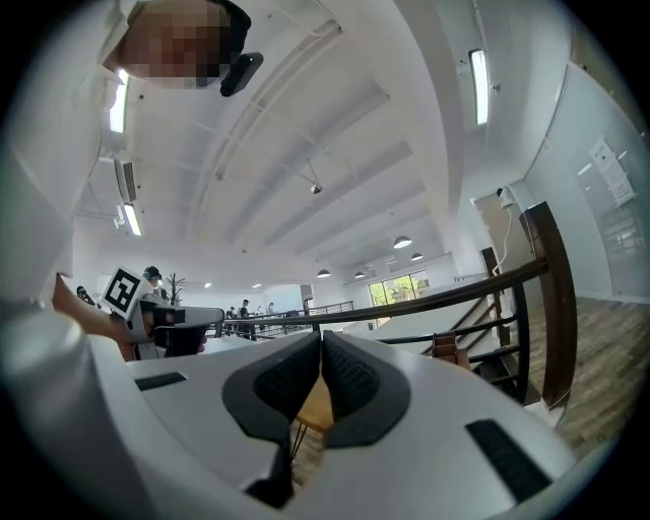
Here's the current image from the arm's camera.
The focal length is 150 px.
Depth-wise, of the point at (323, 195) and the point at (447, 269), the nearer is the point at (323, 195).
The camera sees the point at (251, 183) at a depth of 10.2 ft.
From the look of it, the point at (348, 119) is 6.6 ft from the camera.
The nearer to the camera, of the point at (211, 191) and the point at (370, 271), is the point at (211, 191).
